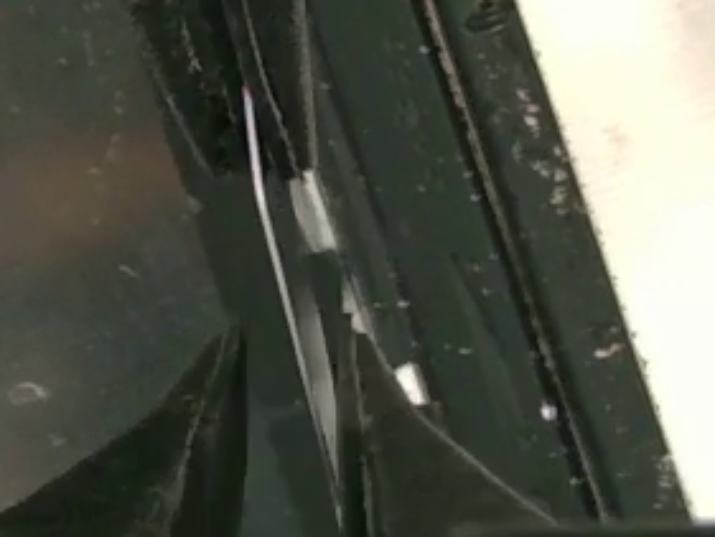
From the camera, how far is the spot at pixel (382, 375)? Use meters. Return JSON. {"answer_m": 0.121}
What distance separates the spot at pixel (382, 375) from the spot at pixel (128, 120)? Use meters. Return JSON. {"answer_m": 0.332}
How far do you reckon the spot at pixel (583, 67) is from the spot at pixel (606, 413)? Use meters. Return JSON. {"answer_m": 0.119}
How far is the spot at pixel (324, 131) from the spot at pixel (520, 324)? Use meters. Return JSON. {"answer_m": 0.104}
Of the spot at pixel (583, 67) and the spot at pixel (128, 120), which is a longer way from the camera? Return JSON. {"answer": "spot at pixel (128, 120)"}
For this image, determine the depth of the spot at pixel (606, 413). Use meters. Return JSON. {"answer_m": 0.350}
